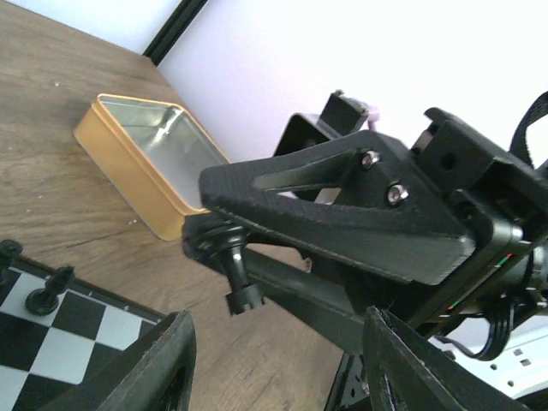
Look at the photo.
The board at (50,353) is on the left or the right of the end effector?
Left.
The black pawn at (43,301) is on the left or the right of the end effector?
Left.
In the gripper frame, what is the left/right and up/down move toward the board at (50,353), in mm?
Left: 149 mm / down: 105 mm.
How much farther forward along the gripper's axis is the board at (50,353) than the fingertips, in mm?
Approximately 85 mm.
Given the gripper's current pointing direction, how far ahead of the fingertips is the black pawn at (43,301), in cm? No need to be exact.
Approximately 10 cm.
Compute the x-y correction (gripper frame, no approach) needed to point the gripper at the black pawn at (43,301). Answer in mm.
Left: 158 mm / down: 79 mm.
